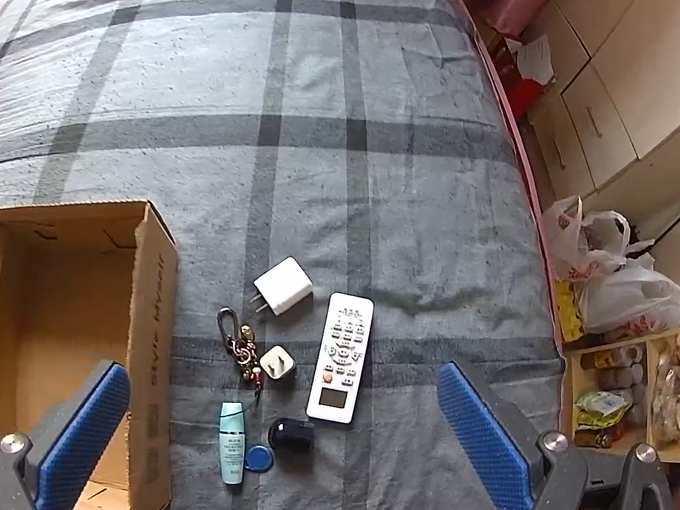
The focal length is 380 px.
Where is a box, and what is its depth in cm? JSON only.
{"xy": [72, 286], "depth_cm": 40.3}
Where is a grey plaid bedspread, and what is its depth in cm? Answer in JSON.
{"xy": [301, 102], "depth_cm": 49.7}
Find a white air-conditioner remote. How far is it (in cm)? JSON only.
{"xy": [332, 399], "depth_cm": 36.1}
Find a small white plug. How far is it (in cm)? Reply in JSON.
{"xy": [281, 286], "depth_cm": 39.2}
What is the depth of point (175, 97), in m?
0.501
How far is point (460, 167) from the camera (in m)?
0.461
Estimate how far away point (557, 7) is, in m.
0.800
